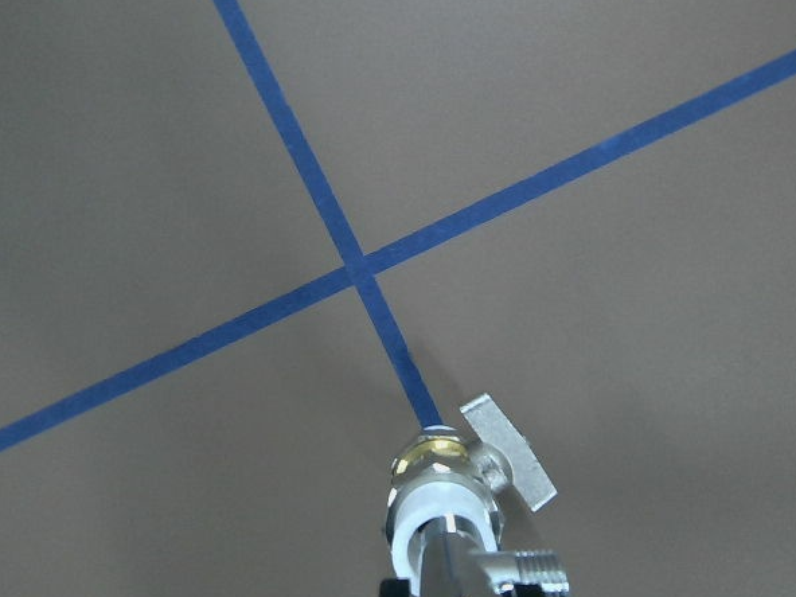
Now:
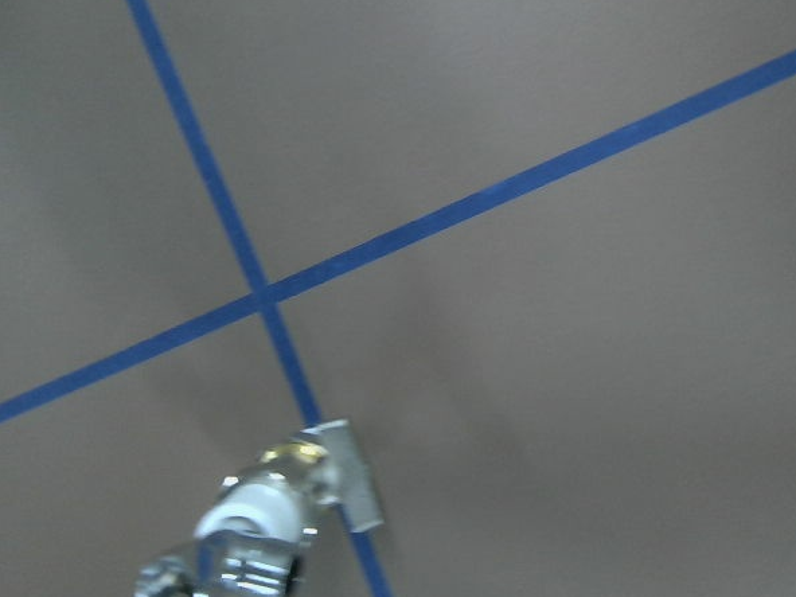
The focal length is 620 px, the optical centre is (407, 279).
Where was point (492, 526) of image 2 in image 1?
out of view
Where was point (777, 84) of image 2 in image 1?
out of view
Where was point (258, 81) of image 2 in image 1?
out of view
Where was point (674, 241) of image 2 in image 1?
out of view
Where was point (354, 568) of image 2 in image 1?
out of view
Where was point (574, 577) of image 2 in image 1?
out of view
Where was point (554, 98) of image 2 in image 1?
out of view
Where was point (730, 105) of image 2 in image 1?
out of view
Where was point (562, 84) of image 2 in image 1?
out of view
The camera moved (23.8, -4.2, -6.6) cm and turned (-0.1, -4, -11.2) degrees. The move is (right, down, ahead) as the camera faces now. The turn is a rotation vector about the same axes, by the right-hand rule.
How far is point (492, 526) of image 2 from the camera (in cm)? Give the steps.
In image 1: out of view, so can't triangulate
Depth: about 32.2 cm
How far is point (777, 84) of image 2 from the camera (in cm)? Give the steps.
In image 1: out of view, so can't triangulate
Depth: about 30.0 cm
